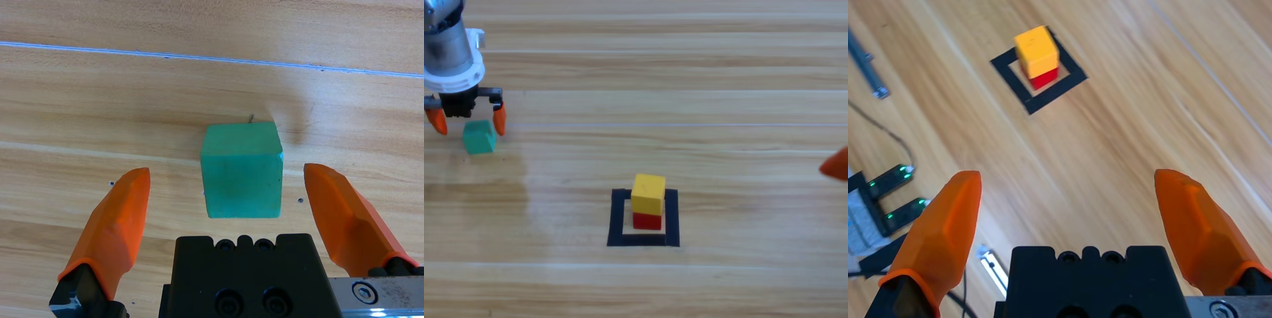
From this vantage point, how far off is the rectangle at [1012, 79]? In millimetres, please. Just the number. 435
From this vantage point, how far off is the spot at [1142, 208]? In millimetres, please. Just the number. 405
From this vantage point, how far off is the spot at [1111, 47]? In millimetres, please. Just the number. 451
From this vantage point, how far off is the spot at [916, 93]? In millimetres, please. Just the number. 424
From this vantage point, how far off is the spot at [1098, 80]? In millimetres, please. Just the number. 440
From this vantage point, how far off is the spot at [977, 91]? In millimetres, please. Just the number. 428
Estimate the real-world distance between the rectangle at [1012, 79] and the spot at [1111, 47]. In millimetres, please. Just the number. 155
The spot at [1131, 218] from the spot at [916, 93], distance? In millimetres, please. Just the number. 345
